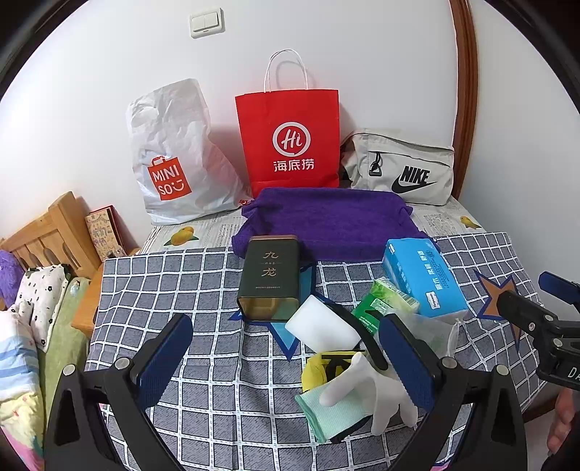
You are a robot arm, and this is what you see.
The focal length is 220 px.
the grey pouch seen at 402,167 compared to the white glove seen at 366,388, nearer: the white glove
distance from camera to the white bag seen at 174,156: 14.8 inches
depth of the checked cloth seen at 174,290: 13.9 inches
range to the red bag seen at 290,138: 18.1 inches
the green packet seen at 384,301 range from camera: 10.6 inches
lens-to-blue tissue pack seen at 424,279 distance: 10.6 inches
